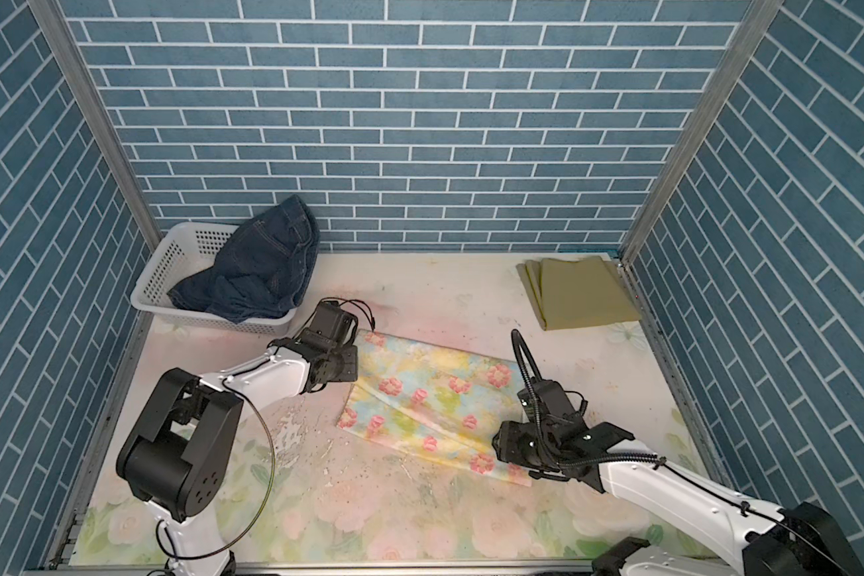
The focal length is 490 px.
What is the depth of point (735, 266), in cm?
90.9
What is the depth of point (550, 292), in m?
1.139
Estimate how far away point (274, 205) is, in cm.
115.8
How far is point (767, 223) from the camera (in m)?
0.836
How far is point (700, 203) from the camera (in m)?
1.011
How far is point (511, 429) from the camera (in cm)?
79.6
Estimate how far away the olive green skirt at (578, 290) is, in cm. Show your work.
Physical size: about 23.2 cm
Opposite edges: (530, 296), (626, 284)
Size in pixels = sqrt((626 - 530)^2 + (296 - 284)^2) = 97 px
Depth = focal length * physical size / size in pixels = 490 * 23.2 / 97 = 117.2 cm
